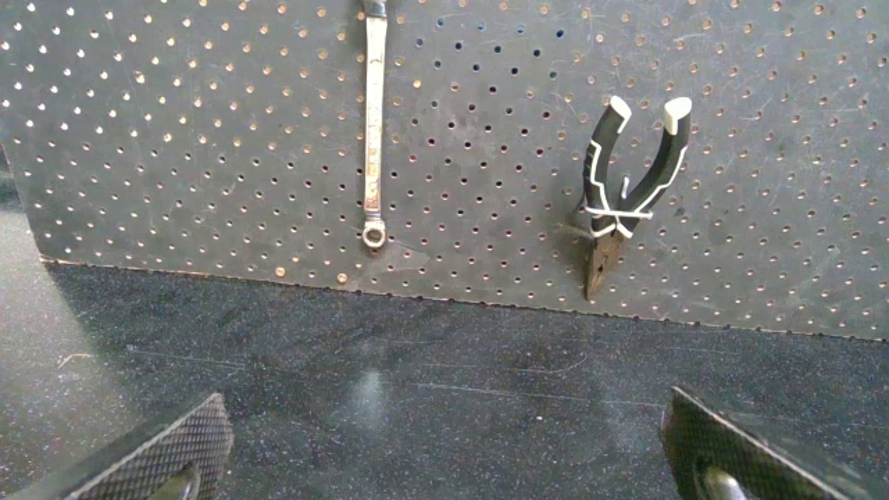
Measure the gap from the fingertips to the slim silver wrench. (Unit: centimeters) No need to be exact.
26 cm

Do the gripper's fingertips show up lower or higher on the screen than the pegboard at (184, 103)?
Lower

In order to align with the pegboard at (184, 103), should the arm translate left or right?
Left

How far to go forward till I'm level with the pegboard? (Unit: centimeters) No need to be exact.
25 cm

